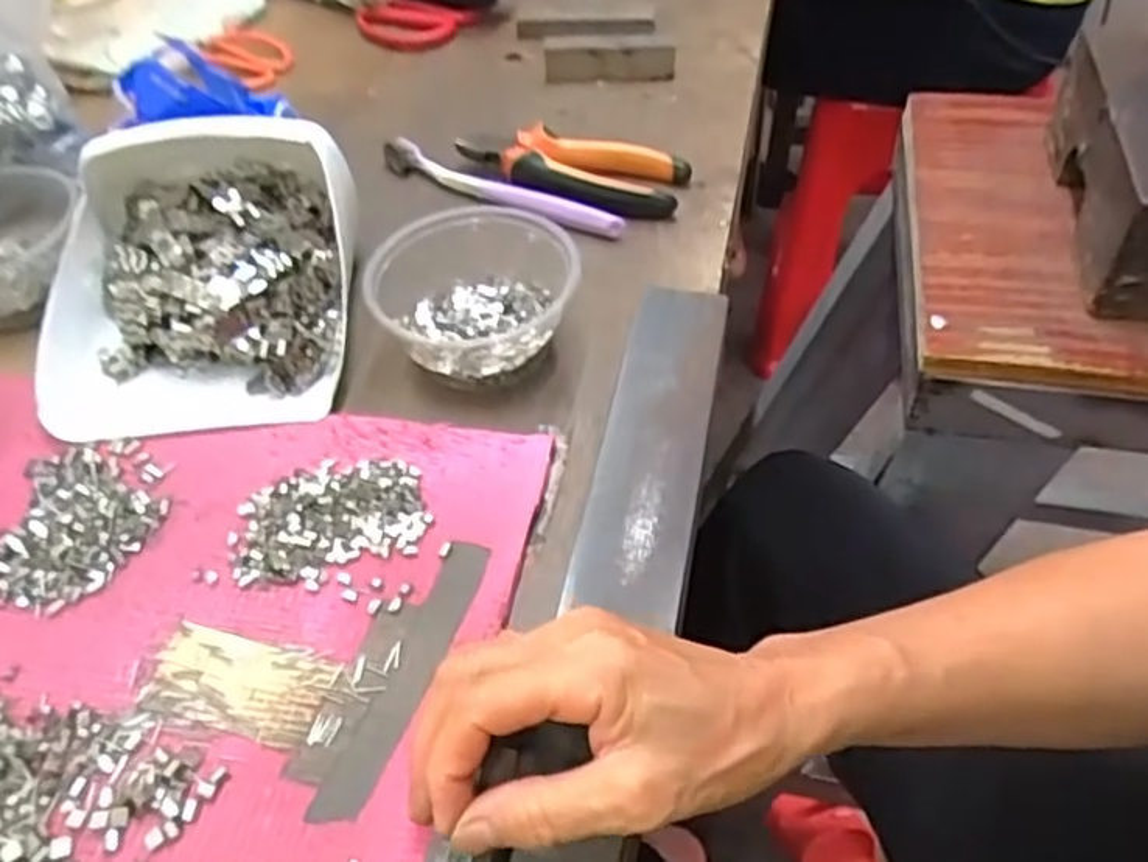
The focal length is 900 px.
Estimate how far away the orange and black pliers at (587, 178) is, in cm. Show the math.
Edge pixels: (454, 140), (677, 208)
Real span across the line of sight: about 14.8 cm
Span in the image = sqrt((677 - 454)^2 + (208 - 140)^2) = 233 px
Distance = focal length * real span / span in the image = 900 * 14.8 / 233 = 57.2 cm
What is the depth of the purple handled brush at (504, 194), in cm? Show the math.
Edge pixels: (383, 150), (620, 236)
Real span across the line of sight: about 16.1 cm
Span in the image = sqrt((620 - 383)^2 + (236 - 150)^2) = 252 px
Distance = focal length * real span / span in the image = 900 * 16.1 / 252 = 57.5 cm
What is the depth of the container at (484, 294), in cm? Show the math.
Edge pixels: (361, 283), (578, 283)
Real span across the line of sight: about 11.6 cm
Span in the image = 578 - 361 = 217 px
Distance = focal length * real span / span in the image = 900 * 11.6 / 217 = 48.1 cm
